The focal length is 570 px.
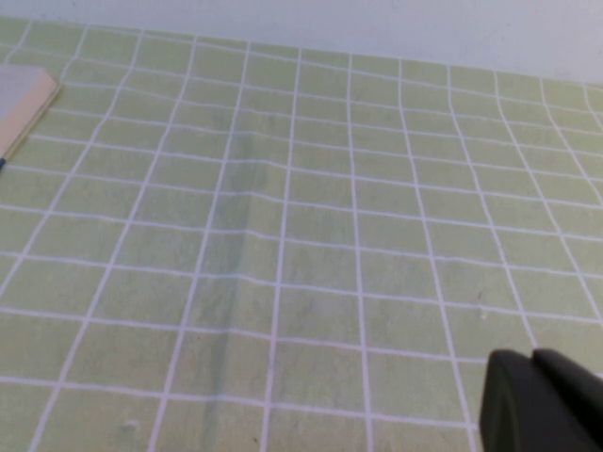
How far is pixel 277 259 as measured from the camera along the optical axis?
0.338 metres

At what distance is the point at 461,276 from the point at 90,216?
22.6 cm

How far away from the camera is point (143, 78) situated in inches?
18.65

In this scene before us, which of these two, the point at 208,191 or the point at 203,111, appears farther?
the point at 203,111

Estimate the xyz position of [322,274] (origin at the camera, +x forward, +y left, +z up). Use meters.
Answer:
(0.333, -0.014, -0.021)

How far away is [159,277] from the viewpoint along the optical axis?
31.5 cm

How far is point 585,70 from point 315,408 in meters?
0.477

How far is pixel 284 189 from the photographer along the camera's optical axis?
15.38 inches

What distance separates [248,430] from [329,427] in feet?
0.120

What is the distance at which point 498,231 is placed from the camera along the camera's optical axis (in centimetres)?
38.5

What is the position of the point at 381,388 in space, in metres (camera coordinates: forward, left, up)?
(0.279, -0.040, -0.073)

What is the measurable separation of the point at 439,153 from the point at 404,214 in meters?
0.091

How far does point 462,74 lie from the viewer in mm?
547

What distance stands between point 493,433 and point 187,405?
17.7cm

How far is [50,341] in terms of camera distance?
10.86 inches

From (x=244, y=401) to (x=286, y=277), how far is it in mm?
85

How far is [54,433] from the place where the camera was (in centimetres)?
24.2

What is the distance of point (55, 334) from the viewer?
27.9cm

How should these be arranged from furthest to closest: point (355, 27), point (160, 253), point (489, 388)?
1. point (355, 27)
2. point (160, 253)
3. point (489, 388)

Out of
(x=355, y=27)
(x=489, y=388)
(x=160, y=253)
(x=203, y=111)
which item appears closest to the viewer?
(x=489, y=388)

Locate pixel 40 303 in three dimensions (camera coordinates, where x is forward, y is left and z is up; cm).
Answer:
(29.2, 13.1, -3.3)

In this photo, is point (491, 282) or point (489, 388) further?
point (491, 282)

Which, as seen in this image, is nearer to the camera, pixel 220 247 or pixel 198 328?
pixel 198 328
